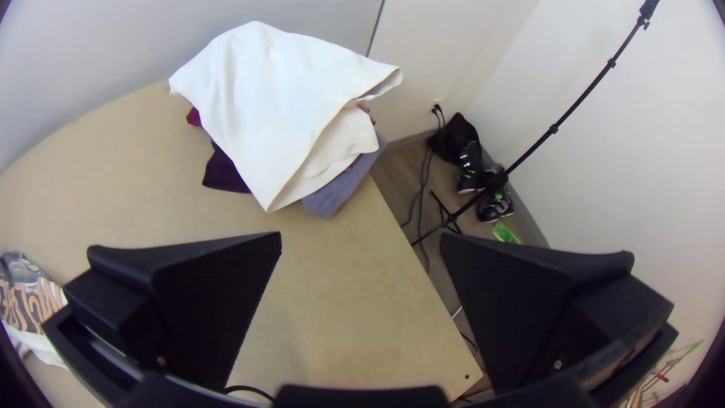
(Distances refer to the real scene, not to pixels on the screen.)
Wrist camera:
The segment joining point column 193, row 129 and point column 358, row 353 has a length of 43.8 cm.
The photo places point column 193, row 129 at a depth of 38.4 cm.
Point column 470, row 181 is at a depth of 152.3 cm.
The range from the camera to point column 188, row 185 is 33.2 cm.
The distance between the lens and point column 358, row 353 is 27.3 cm.
Measured point to point, point column 188, row 185 and point column 470, row 181 are 151.3 cm apart.
